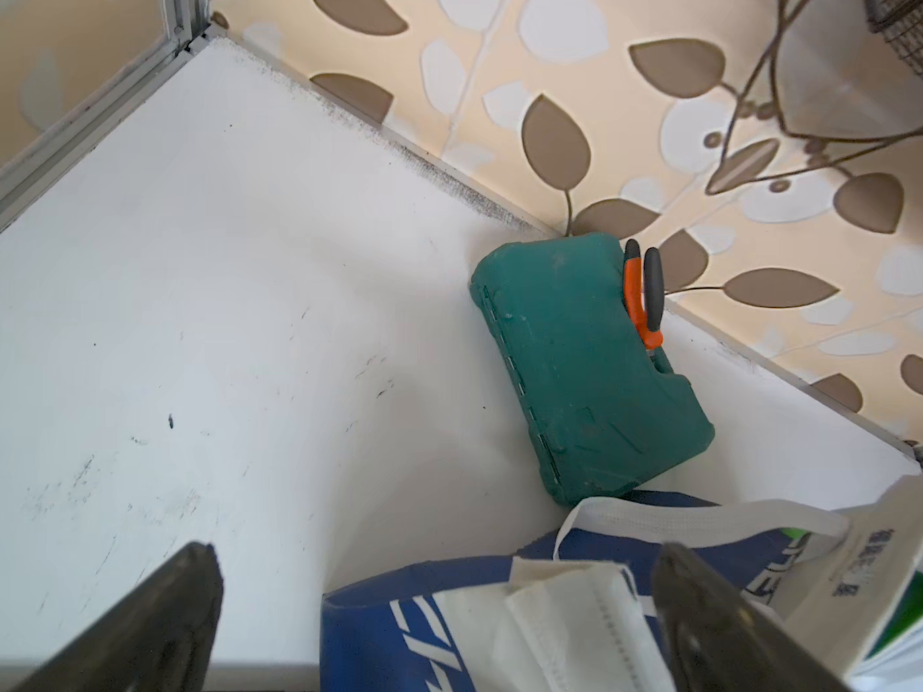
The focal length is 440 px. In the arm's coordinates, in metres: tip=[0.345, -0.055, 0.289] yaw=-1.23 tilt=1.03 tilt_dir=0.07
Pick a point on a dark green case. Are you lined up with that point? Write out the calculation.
Dark green case: at (616, 420)
Going straight down, the gripper lands at: (280, 572)
Gap right in the image ≈ 0.273 m
Gap up in the image ≈ 0.115 m
Image right, in the arm's axes = (cos(yaw), sin(yaw)) = (cos(-1.23), sin(-1.23)) = (0.334, -0.942)
Image up, in the arm's axes = (-sin(yaw), cos(yaw)) = (0.942, 0.334)
Move = gap right × image right + gap up × image up = 0.273 × (0.334, -0.942) + 0.115 × (0.942, 0.334) = (0.200, -0.219) m
Goal = tip + move = (0.345, -0.055) + (0.200, -0.219) = (0.545, -0.274) m
Distance to move = √(0.200² + (-0.219)²) = 0.297 m
Lined up (within 0.02 m)? 0.297 ≥ 0.02, so no
